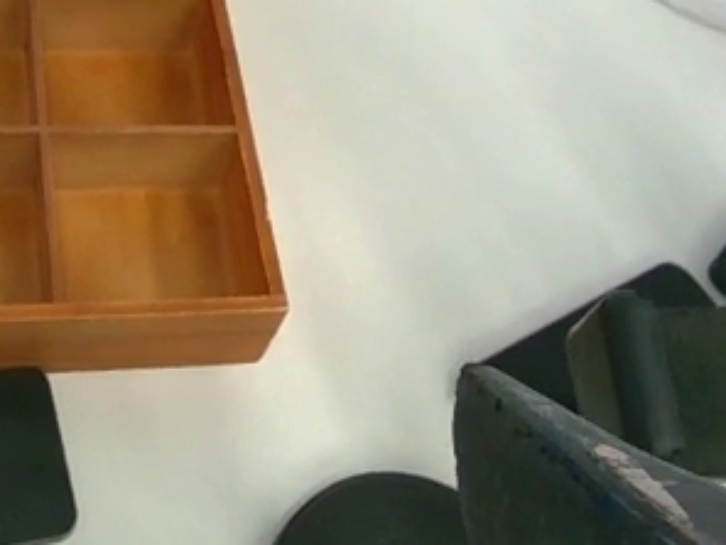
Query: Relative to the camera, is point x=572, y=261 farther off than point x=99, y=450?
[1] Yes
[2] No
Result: 1
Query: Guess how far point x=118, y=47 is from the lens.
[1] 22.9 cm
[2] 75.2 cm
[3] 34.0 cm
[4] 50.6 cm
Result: 4
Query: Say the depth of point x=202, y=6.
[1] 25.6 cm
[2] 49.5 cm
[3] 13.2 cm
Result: 2
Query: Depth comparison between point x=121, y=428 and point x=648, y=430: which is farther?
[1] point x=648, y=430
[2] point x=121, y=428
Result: 2
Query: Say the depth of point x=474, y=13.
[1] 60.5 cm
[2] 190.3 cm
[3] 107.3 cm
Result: 1
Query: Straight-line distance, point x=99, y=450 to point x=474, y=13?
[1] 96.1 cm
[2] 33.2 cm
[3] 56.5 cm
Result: 2
